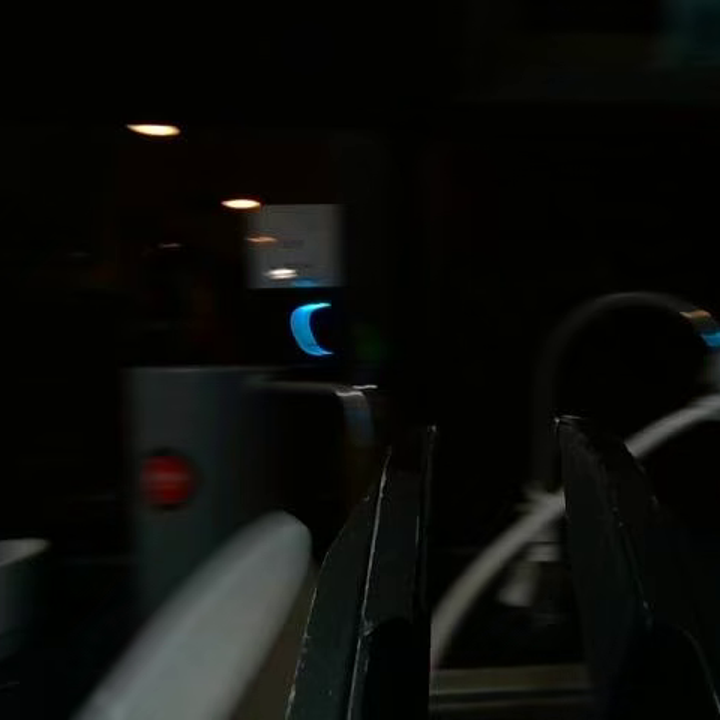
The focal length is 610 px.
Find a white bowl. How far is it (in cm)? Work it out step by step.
Pixel: (6, 563)
Opposite edges: (9, 540), (9, 653)
Apparent size = 653 - 540 = 113 px
Real size ≈ 9.6 cm
Distance from the camera = focal length * real size / apparent size = 610 * 9.6 / 113 = 51.8 cm
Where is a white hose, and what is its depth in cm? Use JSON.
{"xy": [506, 546], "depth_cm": 43.7}
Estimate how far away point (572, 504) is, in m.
0.095
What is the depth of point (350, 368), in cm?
55.1
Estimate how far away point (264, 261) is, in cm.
57.3
